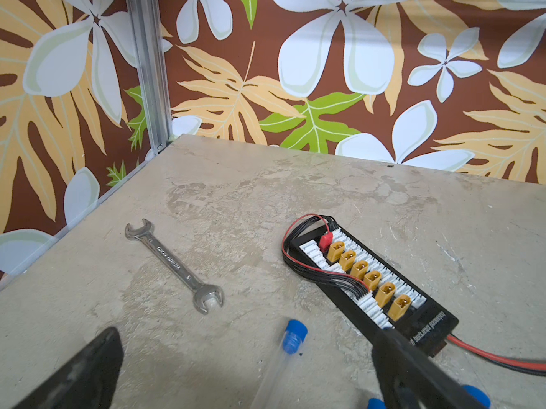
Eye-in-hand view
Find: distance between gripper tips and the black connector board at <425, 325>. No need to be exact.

18 cm

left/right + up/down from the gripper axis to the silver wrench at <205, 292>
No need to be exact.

4 cm left / 9 cm down

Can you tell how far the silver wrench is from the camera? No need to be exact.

23 cm

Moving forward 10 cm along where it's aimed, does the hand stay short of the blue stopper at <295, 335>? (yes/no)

no

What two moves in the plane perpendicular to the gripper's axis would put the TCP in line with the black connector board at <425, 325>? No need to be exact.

14 cm right / 9 cm down

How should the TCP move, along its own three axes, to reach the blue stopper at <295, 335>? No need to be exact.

4 cm right / 9 cm down / 7 cm forward

